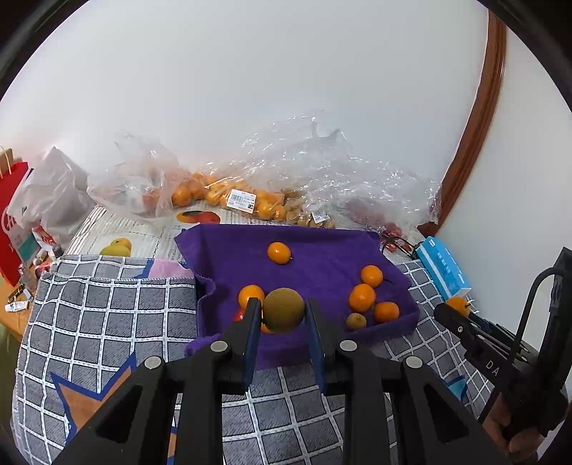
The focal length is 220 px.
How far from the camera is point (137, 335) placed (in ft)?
0.655

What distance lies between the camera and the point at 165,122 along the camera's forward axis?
36.2 centimetres

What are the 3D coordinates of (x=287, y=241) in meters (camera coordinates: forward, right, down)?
(0.377, 0.009, -0.012)

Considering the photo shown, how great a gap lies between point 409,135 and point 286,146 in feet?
1.179

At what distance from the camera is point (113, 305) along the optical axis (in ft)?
0.702

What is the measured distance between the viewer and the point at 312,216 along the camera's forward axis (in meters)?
0.432

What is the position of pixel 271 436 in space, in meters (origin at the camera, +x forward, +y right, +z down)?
(0.159, -0.010, 0.186)

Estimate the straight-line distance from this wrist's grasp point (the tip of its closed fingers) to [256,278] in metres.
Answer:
0.186

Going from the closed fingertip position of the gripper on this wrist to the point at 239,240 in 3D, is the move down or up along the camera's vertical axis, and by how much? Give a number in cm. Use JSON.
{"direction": "up", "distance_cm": 4.8}

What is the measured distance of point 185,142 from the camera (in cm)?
40.3

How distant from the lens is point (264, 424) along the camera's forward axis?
0.168 metres

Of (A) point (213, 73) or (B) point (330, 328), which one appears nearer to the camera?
(B) point (330, 328)

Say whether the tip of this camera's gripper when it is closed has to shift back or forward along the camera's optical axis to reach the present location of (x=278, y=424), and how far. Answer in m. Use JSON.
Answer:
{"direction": "forward", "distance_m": 0.041}

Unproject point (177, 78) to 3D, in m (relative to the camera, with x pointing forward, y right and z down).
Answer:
(0.303, -0.208, -0.342)

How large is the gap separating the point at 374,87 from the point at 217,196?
0.436 meters

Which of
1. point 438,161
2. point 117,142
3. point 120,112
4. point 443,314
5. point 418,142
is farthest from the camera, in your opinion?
point 438,161

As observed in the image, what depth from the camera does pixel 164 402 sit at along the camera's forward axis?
0.176 ft

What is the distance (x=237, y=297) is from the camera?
0.279 meters

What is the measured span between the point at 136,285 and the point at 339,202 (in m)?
0.381

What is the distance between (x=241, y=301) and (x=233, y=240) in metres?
0.114

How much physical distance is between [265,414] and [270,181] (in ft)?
1.283

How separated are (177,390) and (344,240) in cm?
39.6

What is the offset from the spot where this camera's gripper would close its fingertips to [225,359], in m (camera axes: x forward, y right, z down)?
(-0.057, -0.021, 0.007)

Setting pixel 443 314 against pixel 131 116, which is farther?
pixel 131 116

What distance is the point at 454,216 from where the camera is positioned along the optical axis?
572 millimetres

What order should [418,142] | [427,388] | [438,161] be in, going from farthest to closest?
[438,161] → [418,142] → [427,388]

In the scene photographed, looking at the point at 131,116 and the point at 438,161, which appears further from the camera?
the point at 438,161
